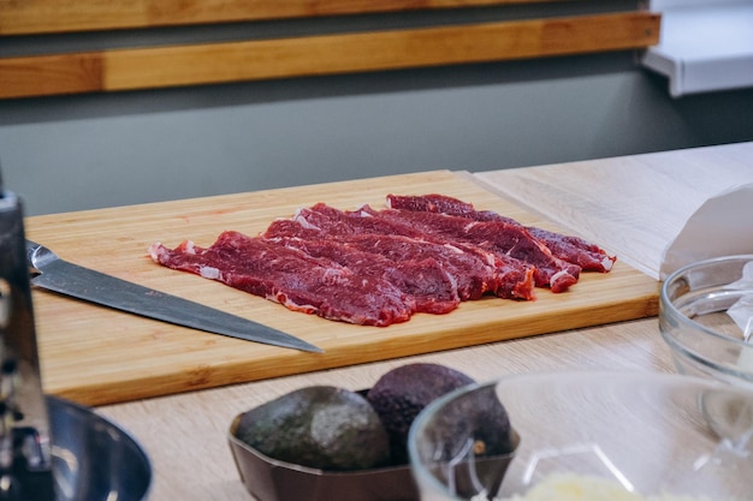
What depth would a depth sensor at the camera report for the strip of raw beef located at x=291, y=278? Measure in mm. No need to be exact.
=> 1077
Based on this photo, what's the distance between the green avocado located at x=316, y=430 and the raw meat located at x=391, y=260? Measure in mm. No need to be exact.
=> 355
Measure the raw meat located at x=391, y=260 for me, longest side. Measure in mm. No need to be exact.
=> 309
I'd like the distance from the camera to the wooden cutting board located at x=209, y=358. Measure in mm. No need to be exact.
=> 966
